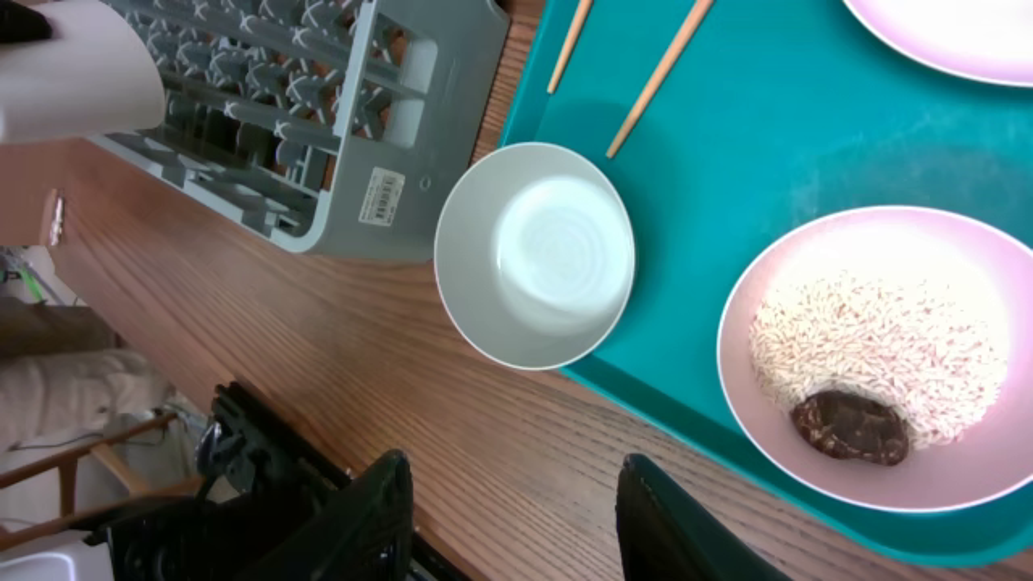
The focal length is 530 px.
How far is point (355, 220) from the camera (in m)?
0.29
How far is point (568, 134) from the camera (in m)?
0.31
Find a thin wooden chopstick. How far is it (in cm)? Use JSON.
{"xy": [648, 96], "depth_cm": 28.4}
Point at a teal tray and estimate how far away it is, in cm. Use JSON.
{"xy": [801, 128], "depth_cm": 25.1}
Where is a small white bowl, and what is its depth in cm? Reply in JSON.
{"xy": [533, 241], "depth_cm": 32.3}
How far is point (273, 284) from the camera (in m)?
0.46
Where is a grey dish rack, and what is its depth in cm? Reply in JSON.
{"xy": [313, 137], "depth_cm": 31.6}
